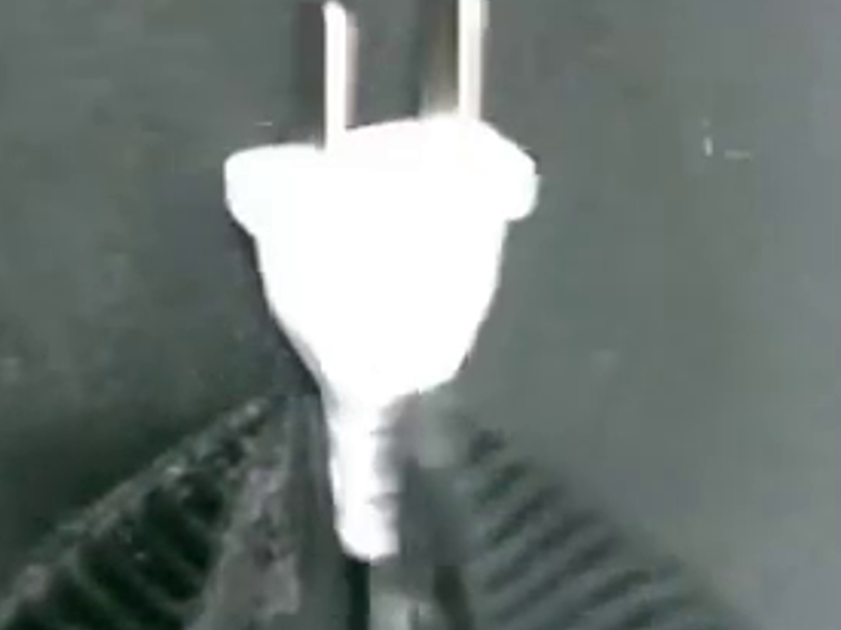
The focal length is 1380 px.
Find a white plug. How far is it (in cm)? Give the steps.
Position in the image: (374, 224)
Edges: (270, 306), (502, 238)
Span in the image = √((502 − 270)² + (306 − 238)²) = 242 px
Physical span ≈ 2.2 cm
Distance from the camera = focal length × physical span / span in the image = 1380 × 2.2 / 242 = 12.5 cm
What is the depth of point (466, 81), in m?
0.127
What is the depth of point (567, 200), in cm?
14.1
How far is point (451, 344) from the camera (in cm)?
12.5
